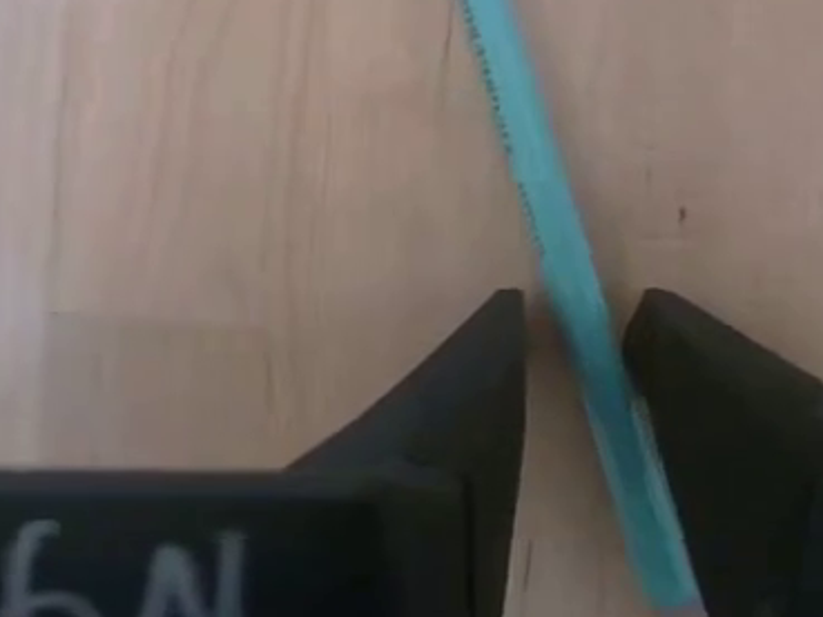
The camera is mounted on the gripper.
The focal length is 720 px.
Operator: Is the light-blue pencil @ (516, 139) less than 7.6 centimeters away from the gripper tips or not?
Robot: Yes.
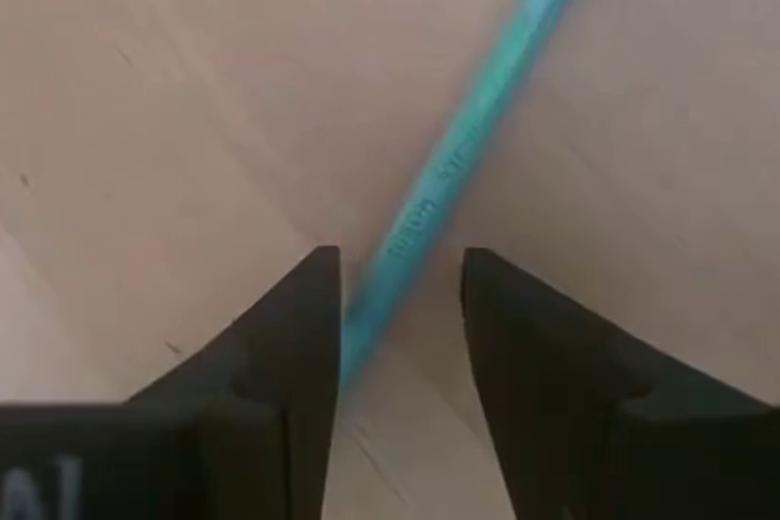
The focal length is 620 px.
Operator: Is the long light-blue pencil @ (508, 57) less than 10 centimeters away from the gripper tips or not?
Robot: Yes.
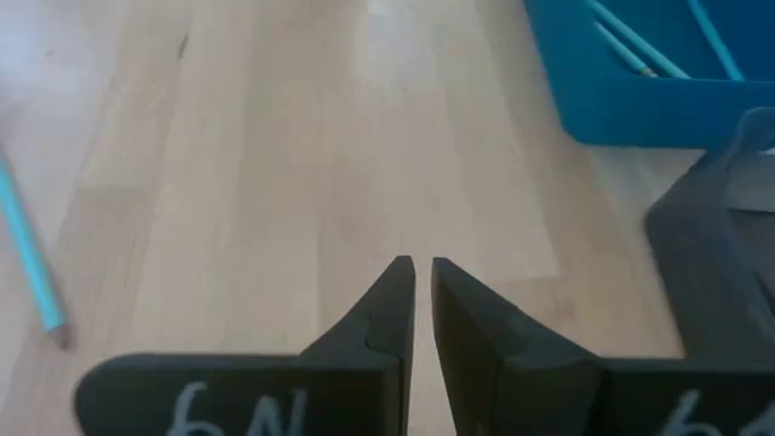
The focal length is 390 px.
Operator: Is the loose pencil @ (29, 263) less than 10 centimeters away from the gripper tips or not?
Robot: No.
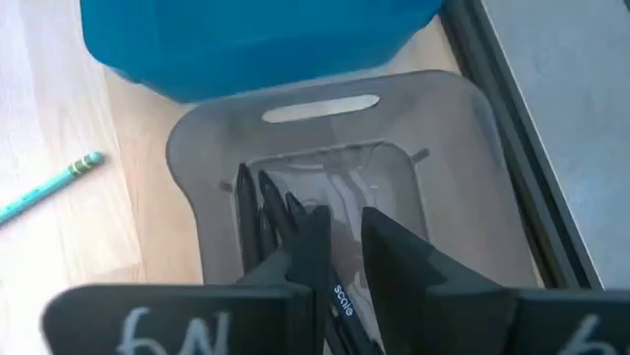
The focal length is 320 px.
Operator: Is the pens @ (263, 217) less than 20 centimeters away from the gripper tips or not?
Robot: Yes.
